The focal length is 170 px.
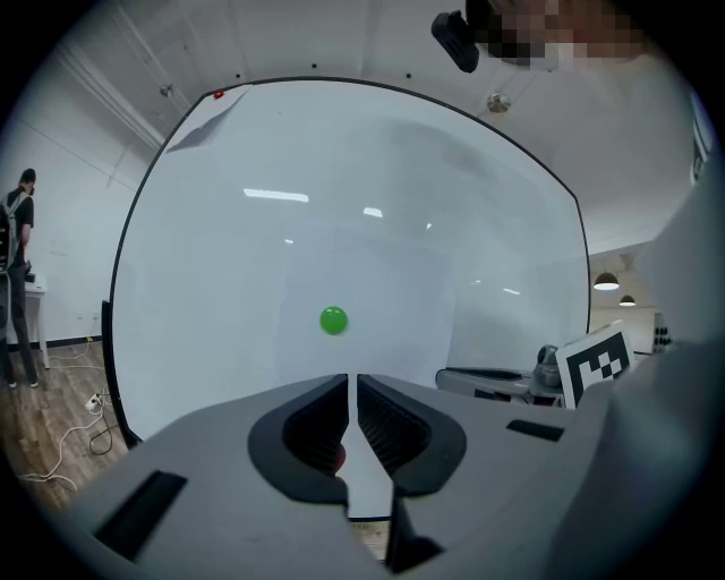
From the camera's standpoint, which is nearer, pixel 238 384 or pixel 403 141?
pixel 238 384

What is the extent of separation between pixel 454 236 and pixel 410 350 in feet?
0.539

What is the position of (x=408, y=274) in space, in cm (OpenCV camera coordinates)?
(5.7, -1.8, 20.3)

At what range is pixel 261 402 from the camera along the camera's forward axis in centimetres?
6.2

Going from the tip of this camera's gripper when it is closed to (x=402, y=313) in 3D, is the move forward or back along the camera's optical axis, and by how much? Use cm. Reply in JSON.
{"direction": "forward", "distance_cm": 8.9}

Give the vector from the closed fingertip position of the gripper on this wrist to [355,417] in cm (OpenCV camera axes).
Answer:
(-1.5, 10.6, 7.5)

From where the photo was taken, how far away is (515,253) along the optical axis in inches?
8.92

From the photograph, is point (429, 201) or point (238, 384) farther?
point (429, 201)

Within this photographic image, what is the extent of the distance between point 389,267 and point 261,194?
0.195m

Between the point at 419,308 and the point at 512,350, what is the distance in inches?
7.52

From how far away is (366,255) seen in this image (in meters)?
0.199

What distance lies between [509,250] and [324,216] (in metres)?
0.289

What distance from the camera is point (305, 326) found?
0.188m

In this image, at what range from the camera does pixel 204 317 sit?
0.175 m

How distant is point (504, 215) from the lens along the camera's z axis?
0.751 feet

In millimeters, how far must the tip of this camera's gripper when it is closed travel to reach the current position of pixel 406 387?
30

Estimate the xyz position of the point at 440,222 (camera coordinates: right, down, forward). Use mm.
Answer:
(108, -92, 212)

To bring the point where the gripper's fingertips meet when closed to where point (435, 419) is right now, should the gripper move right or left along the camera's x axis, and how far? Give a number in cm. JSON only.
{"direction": "right", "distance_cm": 2.0}

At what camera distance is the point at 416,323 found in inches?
7.87

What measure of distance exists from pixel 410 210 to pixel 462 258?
0.097m

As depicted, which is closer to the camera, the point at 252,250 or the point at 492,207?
the point at 252,250

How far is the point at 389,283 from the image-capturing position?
20.0 centimetres

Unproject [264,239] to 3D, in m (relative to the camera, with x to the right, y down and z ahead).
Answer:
(-0.118, -0.062, 0.189)

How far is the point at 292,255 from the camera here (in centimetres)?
19.1

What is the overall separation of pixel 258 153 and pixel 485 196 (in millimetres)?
365
